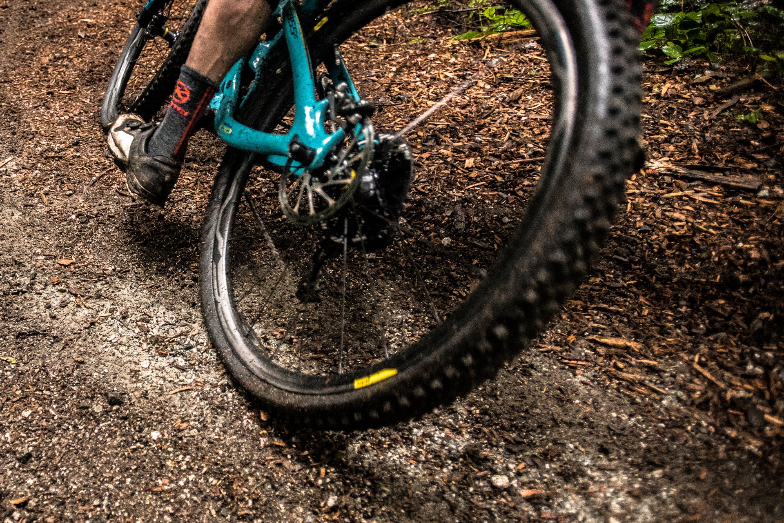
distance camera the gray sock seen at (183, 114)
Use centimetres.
116.2
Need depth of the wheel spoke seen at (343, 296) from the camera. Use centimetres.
109.5
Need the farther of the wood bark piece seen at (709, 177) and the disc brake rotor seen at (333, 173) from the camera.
wood bark piece
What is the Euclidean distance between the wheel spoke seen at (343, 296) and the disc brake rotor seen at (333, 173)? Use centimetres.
22.9
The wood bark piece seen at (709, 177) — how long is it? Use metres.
0.197
